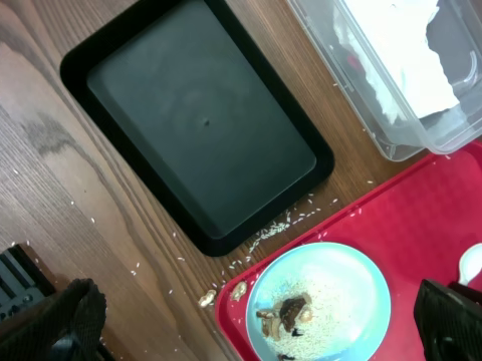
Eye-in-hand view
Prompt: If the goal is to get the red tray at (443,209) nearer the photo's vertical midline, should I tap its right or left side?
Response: right

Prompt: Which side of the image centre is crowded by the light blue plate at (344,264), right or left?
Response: right

